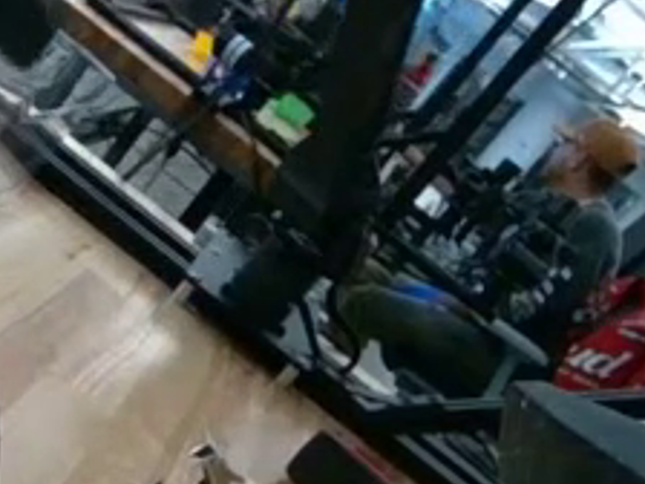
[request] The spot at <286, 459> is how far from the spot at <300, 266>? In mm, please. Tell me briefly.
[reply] Roughly 186 mm in a straight line.
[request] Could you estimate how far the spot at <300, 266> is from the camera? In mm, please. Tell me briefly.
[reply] 796 mm or so.
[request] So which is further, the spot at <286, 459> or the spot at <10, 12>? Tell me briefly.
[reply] It's the spot at <286, 459>.
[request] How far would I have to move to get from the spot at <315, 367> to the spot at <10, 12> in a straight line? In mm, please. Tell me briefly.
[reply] About 557 mm, straight-line.
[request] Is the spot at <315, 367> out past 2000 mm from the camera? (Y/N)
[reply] N
